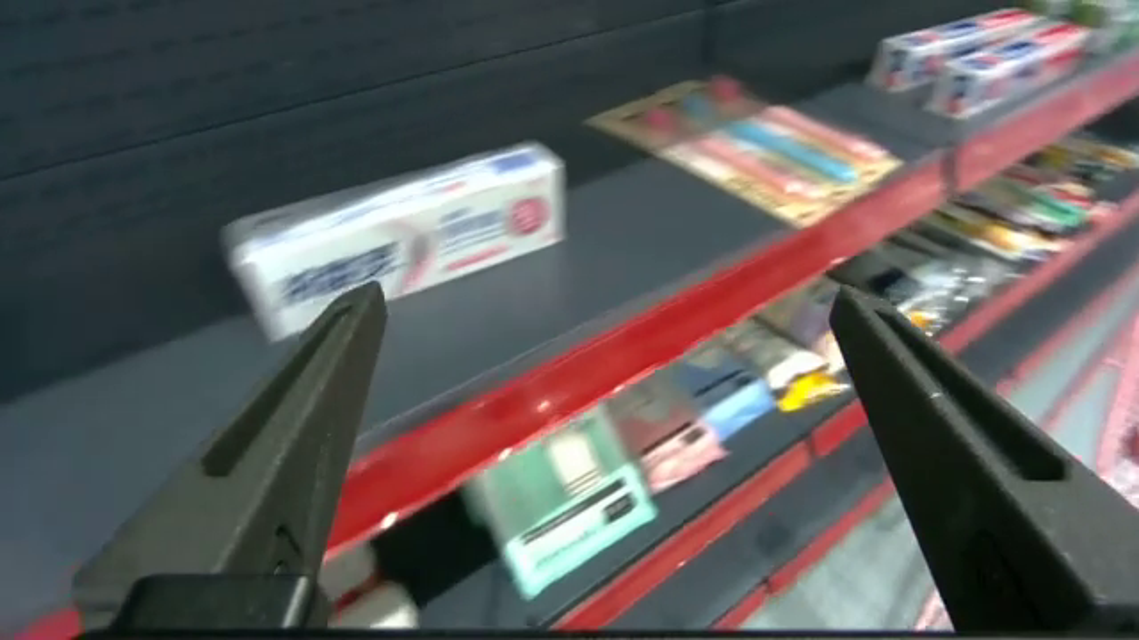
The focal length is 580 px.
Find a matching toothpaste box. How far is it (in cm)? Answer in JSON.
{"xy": [401, 232], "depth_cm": 34.7}
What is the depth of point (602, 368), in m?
0.349
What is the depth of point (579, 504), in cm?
66.0
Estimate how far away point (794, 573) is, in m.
1.080
